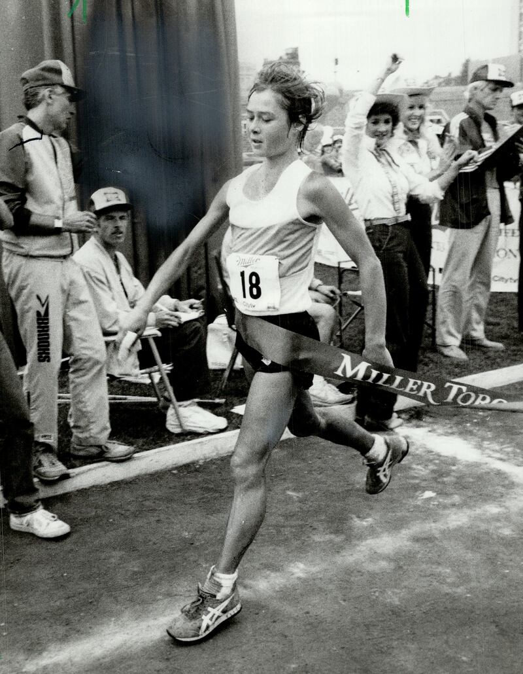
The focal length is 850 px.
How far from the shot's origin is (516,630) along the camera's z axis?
304cm

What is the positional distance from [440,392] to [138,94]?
10.6 feet

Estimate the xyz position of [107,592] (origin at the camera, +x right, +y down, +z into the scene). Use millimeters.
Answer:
(-617, 1023, 3422)

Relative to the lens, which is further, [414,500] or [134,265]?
[134,265]

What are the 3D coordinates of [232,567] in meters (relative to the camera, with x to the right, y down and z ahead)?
(-0.11, 0.84, 3.12)

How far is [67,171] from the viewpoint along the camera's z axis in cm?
454

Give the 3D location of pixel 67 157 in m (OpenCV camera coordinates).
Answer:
(-1.04, -0.96, 4.56)

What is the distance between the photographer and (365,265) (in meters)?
3.16

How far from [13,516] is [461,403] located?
2.12 m

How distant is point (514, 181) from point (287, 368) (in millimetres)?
6322

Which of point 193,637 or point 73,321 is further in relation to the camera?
point 73,321

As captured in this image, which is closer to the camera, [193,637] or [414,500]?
[193,637]

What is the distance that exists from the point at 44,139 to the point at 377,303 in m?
2.16

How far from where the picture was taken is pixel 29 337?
4.43 metres

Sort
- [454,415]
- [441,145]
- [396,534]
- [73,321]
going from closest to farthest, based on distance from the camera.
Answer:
[396,534]
[73,321]
[454,415]
[441,145]

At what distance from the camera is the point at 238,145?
651 cm

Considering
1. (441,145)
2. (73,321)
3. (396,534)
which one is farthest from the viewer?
(441,145)

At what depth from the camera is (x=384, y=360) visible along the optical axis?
329 centimetres

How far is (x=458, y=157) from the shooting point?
6977mm

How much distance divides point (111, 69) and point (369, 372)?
325 centimetres

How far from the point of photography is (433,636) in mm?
3035

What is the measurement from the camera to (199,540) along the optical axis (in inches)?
154

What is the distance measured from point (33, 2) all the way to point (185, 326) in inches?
84.3
